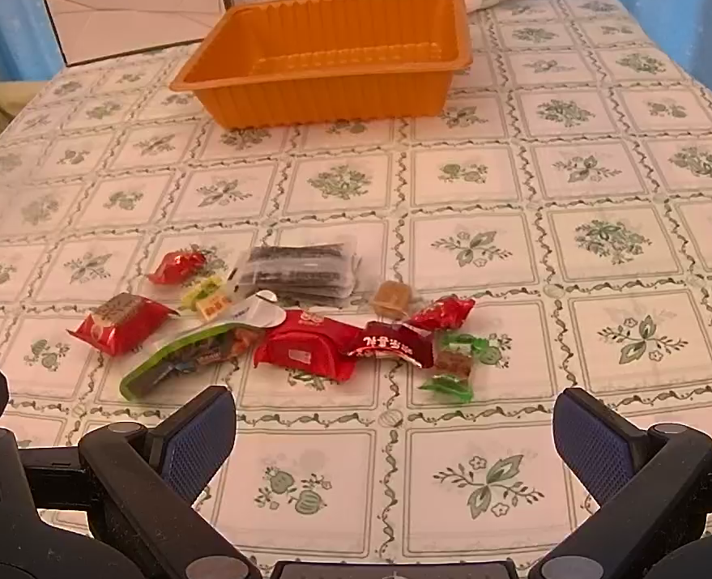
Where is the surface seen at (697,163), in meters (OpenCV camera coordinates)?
(0.288, -0.104, 0.446)

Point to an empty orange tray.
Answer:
(327, 65)

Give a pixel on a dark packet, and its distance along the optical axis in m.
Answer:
[303,271], 0.400 m

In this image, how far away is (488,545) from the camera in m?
0.275

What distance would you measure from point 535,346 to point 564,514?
0.110 meters

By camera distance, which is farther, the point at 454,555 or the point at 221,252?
the point at 221,252

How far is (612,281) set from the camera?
1.237 feet

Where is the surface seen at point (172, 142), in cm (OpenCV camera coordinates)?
(-18.8, -14.7, 58.6)

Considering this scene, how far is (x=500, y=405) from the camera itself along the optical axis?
330 mm

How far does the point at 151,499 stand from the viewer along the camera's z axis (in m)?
0.073

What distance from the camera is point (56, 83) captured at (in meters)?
0.760

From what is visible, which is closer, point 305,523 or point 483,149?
point 305,523

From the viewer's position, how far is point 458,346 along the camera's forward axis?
34.7cm

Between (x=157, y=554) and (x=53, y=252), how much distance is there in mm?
499

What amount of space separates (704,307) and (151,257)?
40.9 centimetres

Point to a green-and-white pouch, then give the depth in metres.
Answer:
[202,348], 0.364 metres

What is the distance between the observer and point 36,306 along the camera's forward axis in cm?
44.6

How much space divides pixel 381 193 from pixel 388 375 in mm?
175

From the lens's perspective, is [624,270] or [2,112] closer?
[624,270]

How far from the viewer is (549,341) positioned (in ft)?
1.164
